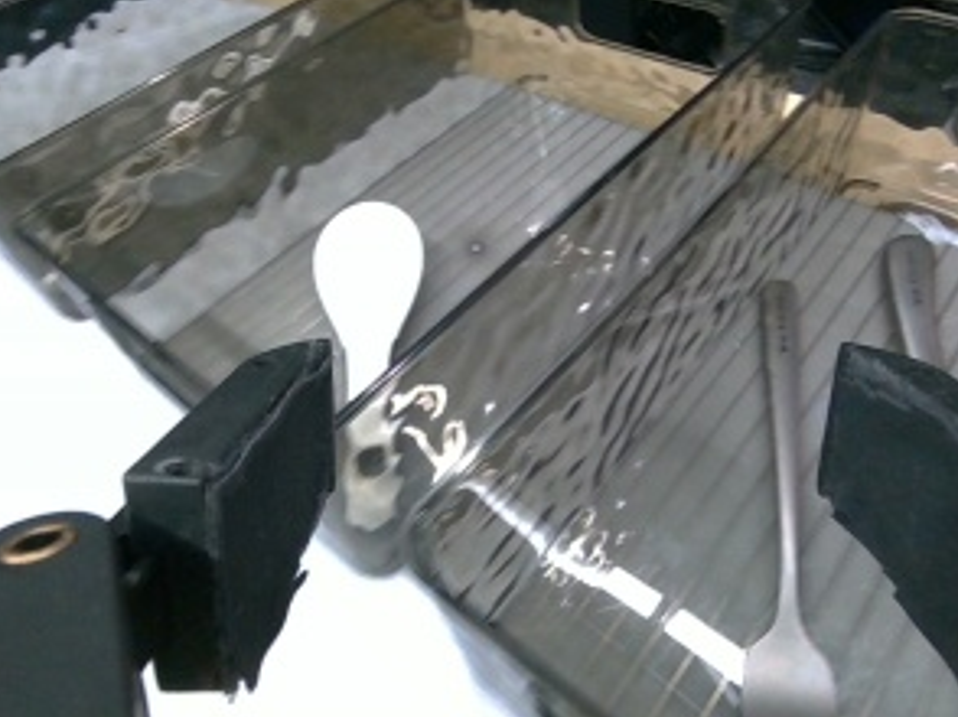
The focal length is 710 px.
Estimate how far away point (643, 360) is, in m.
0.205
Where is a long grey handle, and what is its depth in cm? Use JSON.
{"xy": [907, 255], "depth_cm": 27.1}
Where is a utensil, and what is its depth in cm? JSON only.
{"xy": [790, 679], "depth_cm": 18.2}
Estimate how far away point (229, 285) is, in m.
0.309
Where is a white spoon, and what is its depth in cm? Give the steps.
Location: (366, 255)
Edge pixels: (324, 301), (412, 301)
Apparent span = 412 − 324 = 88 px
Actual span ≈ 3.5 cm
Depth = focal length × actual span ÷ apparent span = 710 × 3.5 ÷ 88 = 28.2 cm
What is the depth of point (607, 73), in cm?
35.7
